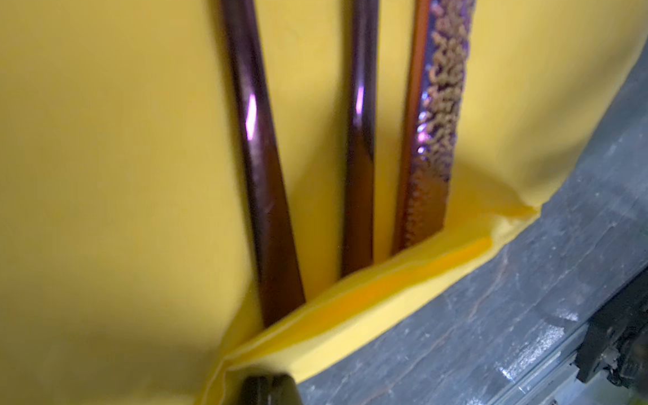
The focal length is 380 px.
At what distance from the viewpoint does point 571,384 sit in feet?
1.04

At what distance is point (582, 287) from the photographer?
0.23 m

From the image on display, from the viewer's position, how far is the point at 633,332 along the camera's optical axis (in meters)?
0.30

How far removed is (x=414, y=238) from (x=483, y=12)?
0.156ft

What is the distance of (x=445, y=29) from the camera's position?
0.241ft

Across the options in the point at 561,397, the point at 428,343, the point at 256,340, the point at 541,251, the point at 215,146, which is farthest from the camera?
the point at 561,397

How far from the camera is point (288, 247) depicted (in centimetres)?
7.6

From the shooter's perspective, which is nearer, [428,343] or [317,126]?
[317,126]

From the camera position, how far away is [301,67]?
0.200 ft

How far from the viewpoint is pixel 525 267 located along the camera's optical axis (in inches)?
6.54

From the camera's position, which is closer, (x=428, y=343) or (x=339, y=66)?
(x=339, y=66)

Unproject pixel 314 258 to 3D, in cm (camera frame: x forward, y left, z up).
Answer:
(8.2, 0.3, -1.1)

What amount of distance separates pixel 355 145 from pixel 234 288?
3.5 cm

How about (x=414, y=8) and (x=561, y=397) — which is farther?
(x=561, y=397)

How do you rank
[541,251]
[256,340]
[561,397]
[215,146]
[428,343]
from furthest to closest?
[561,397], [541,251], [428,343], [256,340], [215,146]

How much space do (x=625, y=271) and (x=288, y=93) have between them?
0.928 feet

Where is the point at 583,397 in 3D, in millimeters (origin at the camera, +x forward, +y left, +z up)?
(372, -217, -156)

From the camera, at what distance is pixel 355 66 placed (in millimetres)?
67

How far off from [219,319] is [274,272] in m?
0.01

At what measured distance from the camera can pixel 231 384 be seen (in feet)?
0.27

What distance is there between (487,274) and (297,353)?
0.296 feet

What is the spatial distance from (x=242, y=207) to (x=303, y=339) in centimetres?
3.3

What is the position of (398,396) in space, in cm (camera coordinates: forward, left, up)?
(15.2, -2.6, -6.8)
